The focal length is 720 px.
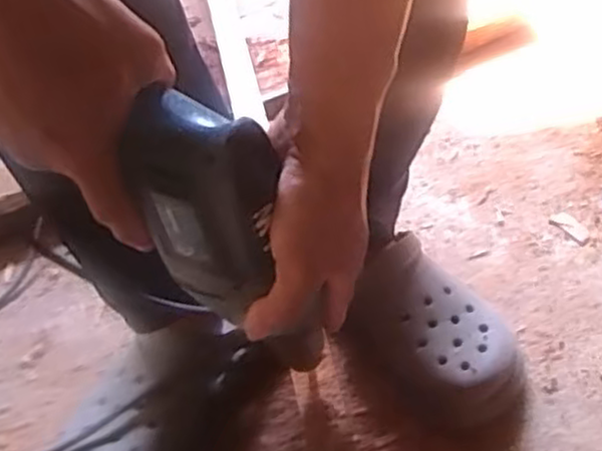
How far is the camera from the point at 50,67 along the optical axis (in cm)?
33.5

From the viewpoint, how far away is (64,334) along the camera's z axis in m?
0.784

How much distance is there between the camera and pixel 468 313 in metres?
0.644

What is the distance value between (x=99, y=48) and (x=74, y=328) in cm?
50.4

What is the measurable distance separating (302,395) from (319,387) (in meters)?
0.013

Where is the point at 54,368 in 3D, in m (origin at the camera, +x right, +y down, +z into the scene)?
(-0.228, 0.137, 0.752)

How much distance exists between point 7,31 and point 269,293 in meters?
0.172

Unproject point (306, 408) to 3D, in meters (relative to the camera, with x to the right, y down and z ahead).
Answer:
(0.006, 0.125, 0.503)

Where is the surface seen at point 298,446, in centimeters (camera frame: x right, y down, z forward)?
(0.1, 19.6, 65.4)

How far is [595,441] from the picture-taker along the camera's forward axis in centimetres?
59.3

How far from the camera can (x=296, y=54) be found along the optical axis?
0.356 m

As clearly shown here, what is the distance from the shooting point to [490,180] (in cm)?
83.4

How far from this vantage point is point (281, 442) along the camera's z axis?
654mm

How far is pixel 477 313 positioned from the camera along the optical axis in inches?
25.36

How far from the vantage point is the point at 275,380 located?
2.244 ft

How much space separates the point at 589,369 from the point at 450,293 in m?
0.148
